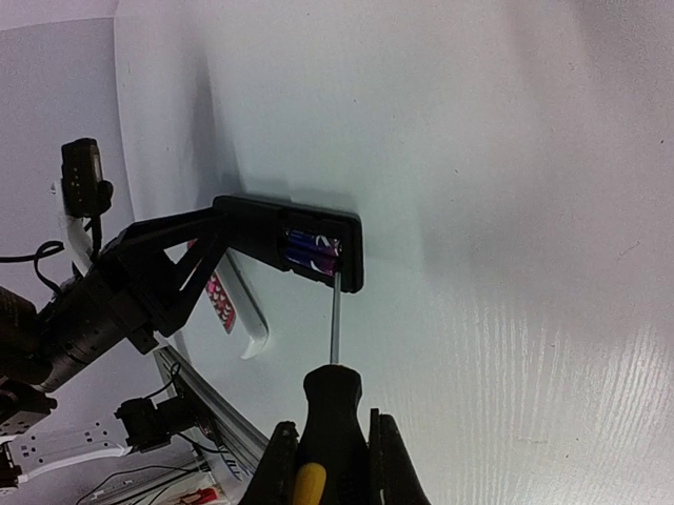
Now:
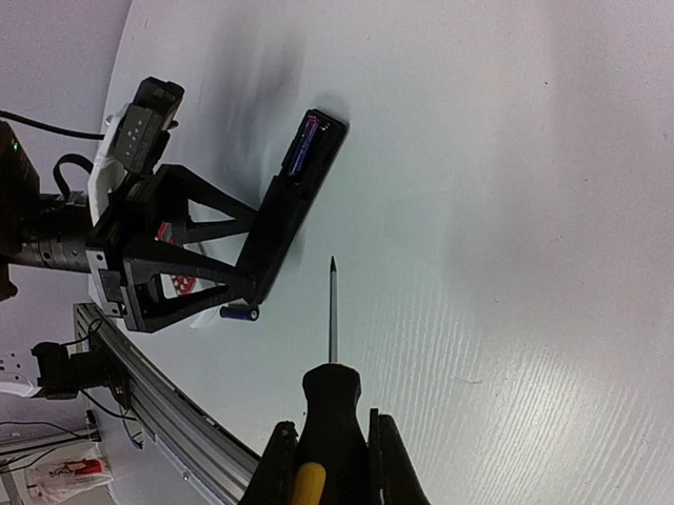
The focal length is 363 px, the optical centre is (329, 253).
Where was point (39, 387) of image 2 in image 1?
[130, 447]
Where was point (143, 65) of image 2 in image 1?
[133, 111]
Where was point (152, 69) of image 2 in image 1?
[140, 113]
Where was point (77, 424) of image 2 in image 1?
[185, 459]
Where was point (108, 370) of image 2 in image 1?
[195, 412]
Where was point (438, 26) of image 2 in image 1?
out of view
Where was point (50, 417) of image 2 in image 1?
[156, 459]
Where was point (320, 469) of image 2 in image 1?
on the gripper
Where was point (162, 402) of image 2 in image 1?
[243, 439]
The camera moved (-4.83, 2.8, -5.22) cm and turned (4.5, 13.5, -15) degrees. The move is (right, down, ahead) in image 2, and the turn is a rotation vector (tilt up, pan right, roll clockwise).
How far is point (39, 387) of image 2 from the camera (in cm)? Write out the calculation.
Match in image 1: (130, 447)
Lens distortion: too large to triangulate
Estimated depth ≈ 38.7 cm
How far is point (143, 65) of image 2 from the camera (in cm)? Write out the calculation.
Match in image 1: (133, 111)
Lens distortion: too large to triangulate
Estimated depth ≈ 46.4 cm
